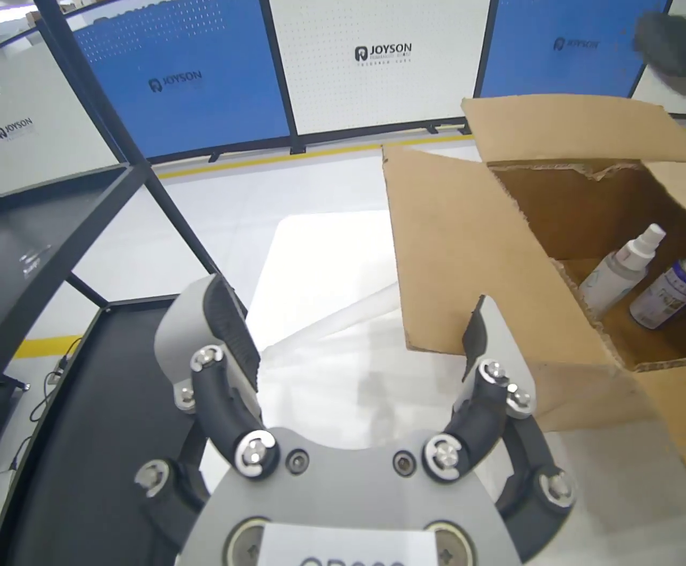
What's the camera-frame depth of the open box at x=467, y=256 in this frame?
Around 169 millimeters.
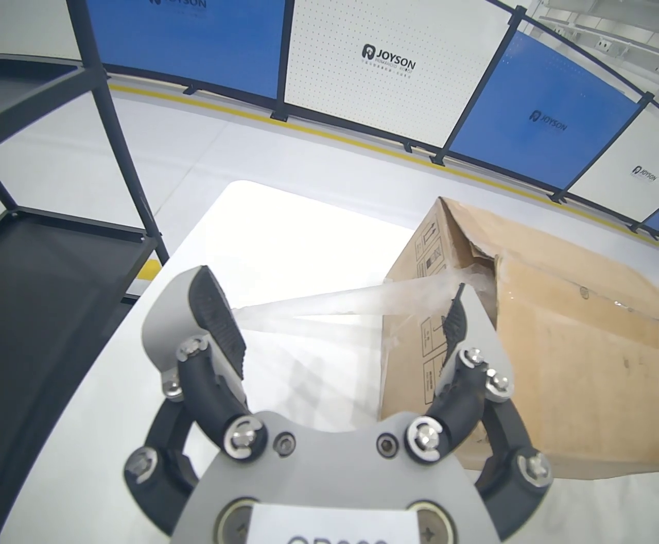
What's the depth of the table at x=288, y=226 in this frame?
Around 420 millimeters.
